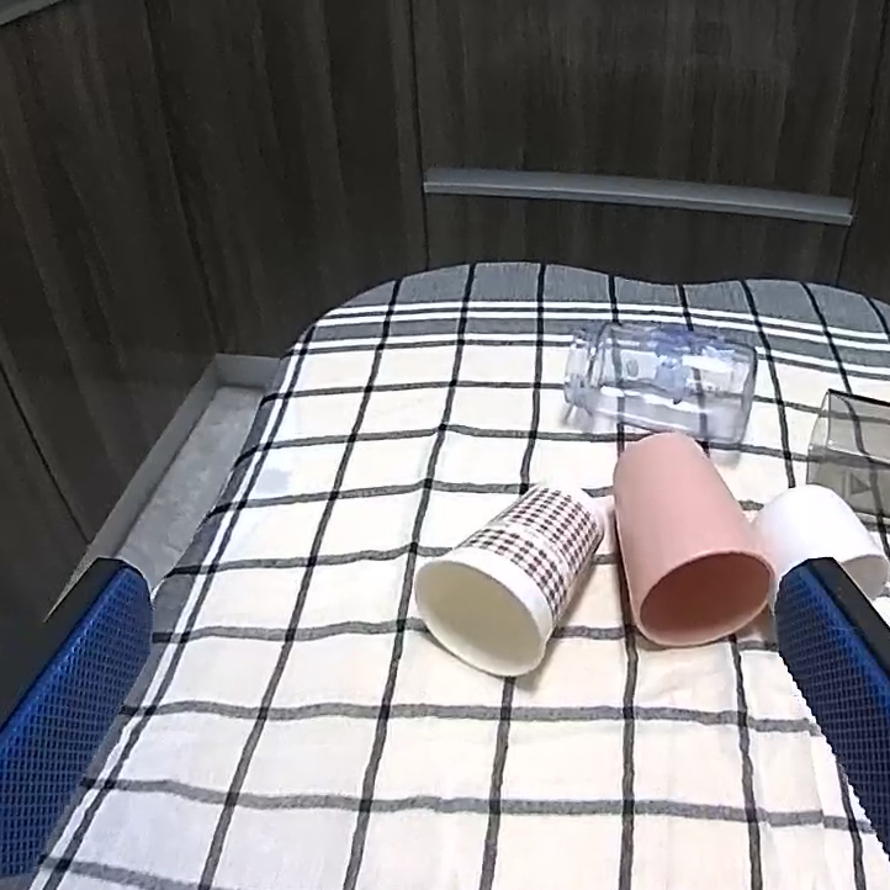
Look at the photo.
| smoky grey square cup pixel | (886, 457) |
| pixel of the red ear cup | not in this picture |
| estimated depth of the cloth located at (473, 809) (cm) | 29.7 |
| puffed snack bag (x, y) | not in this picture |
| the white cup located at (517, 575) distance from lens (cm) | 33.6 |
